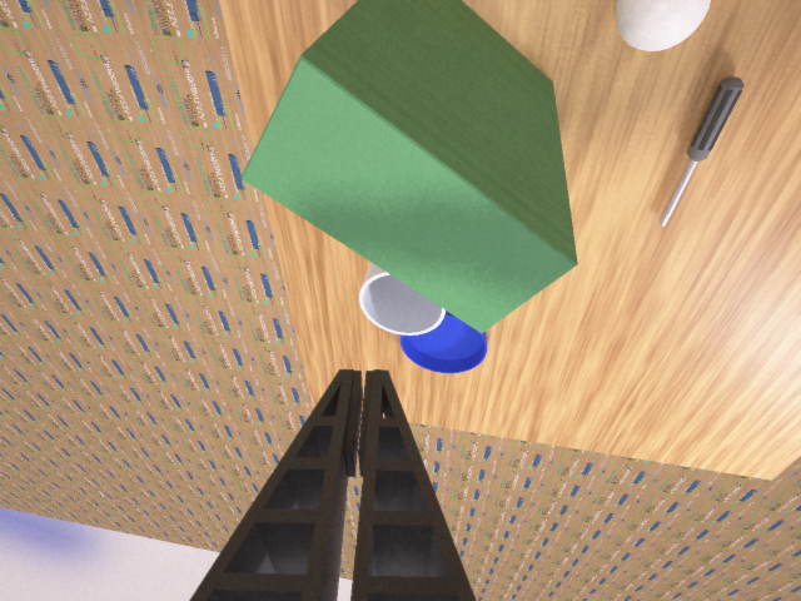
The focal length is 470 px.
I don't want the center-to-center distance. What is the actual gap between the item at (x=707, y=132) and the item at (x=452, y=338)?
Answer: 0.191 m.
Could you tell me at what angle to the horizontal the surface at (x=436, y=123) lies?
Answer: 90 degrees.
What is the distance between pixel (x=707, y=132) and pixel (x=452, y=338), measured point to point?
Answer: 0.302 m.
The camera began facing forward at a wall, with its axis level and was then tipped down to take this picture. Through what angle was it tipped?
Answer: 45 degrees.
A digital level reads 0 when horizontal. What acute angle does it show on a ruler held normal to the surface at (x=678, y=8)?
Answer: 80 degrees.
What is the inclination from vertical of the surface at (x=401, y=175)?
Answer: 90 degrees.
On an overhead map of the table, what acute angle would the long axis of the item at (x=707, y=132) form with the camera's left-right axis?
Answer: 88 degrees.
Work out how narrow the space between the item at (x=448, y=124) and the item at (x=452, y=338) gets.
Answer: 0.181 m.
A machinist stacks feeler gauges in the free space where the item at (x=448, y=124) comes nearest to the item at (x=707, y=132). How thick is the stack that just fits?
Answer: 0.104 m.
